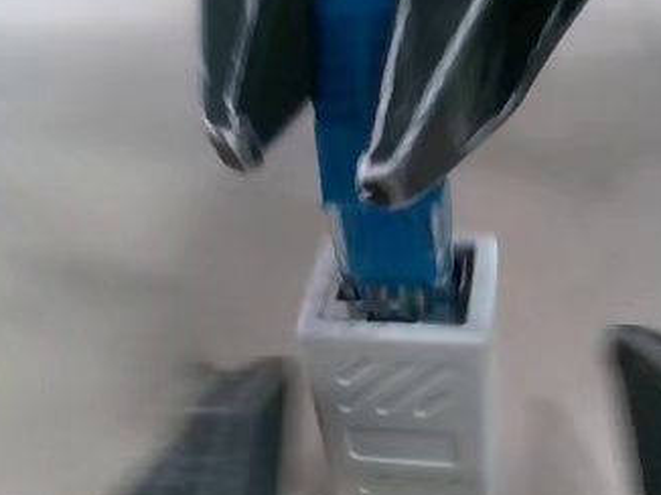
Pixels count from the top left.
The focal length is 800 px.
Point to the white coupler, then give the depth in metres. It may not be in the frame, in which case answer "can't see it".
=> [396, 388], 0.094 m
